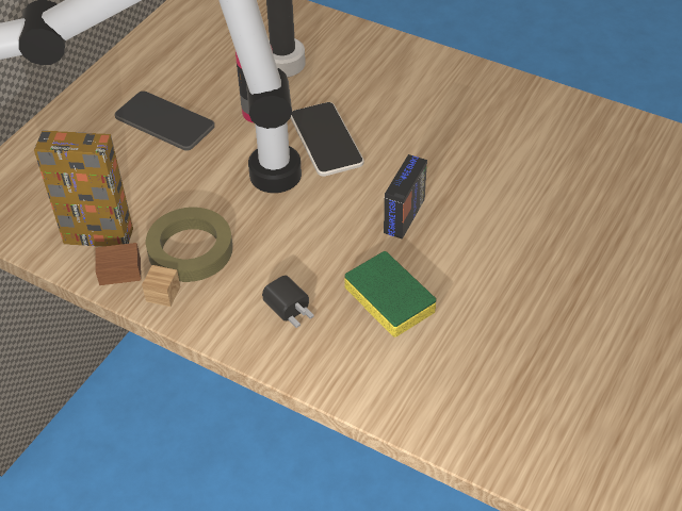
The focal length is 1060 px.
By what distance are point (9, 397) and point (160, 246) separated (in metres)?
0.789

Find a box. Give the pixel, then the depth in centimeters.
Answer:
[84,187], 135.1 centimeters

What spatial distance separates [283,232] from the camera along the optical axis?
144.8 centimetres

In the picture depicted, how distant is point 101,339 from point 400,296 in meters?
1.091

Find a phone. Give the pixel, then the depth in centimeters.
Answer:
(164,120), 159.3 centimeters

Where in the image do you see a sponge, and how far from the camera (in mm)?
(390, 293), 1338 mm

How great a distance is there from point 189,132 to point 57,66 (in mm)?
357

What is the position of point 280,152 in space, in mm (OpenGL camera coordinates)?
(-83, 142, -1461)

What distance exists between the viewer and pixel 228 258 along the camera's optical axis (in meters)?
1.412

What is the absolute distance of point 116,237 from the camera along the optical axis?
1.418 meters

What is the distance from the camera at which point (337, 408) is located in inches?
49.55

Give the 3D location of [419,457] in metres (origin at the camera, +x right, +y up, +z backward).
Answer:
(0.090, -0.232, -1.213)

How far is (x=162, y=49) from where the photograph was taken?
1.721 meters

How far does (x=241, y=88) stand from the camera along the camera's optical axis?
1.562 metres

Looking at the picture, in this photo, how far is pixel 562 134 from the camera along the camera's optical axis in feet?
5.155

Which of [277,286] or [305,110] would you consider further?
[305,110]

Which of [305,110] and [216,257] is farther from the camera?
[305,110]

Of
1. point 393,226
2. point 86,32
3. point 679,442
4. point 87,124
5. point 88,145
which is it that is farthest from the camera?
point 86,32

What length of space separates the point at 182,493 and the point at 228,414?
0.197 m

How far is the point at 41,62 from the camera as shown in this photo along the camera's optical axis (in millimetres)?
1344
